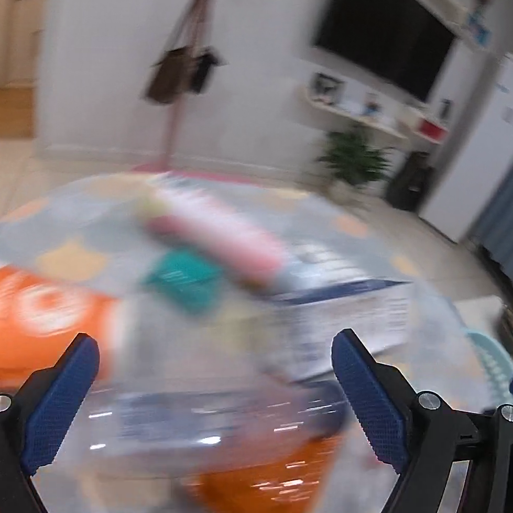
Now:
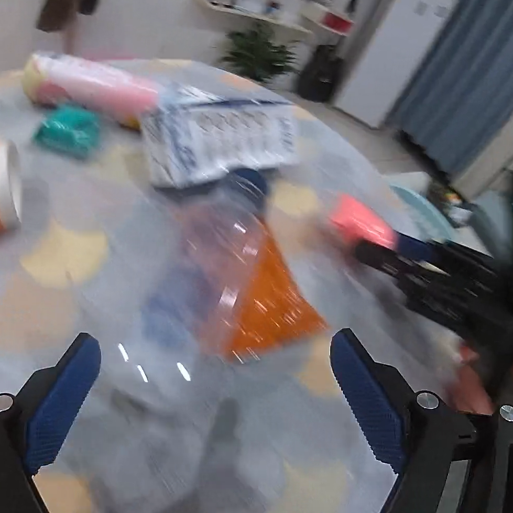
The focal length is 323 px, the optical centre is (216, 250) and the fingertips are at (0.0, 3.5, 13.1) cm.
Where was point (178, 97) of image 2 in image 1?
[300, 267]
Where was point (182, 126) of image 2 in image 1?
[306, 321]
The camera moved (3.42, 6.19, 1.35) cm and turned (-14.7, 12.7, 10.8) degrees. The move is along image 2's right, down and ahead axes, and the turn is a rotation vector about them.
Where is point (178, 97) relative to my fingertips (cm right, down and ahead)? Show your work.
Match in image 1: (300, 267)
Lens distortion: too large to triangulate
Depth by eye ≈ 22.7 cm
Right of the camera ≈ -2.9 cm
Down from the camera ≈ -11.7 cm
Offset = (right, down, depth) − fingertips = (-2.9, -11.7, 22.7) − (0.0, 3.5, 13.1) = (-2.9, -15.2, 9.6) cm
Is that point where the fingertips would close? no
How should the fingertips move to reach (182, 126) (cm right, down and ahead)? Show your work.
Match in image 1: (306, 321)
Lens distortion: too large to triangulate
Depth by eye ≈ 19.2 cm
Right of the camera ≈ -2.1 cm
Down from the camera ≈ -7.8 cm
Offset = (right, down, depth) − fingertips = (-2.1, -7.8, 19.2) − (0.0, 3.5, 13.1) = (-2.1, -11.3, 6.1) cm
Is that point where the fingertips would close? no
